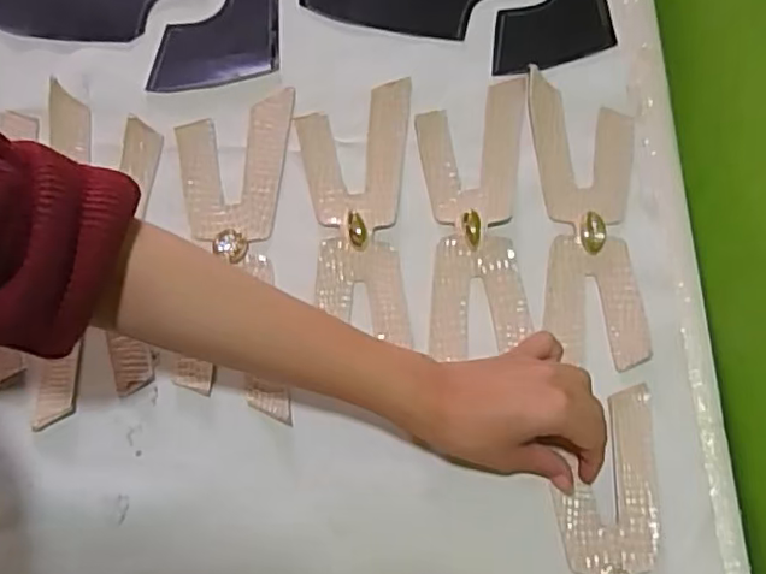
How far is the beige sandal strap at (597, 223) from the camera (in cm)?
52.7
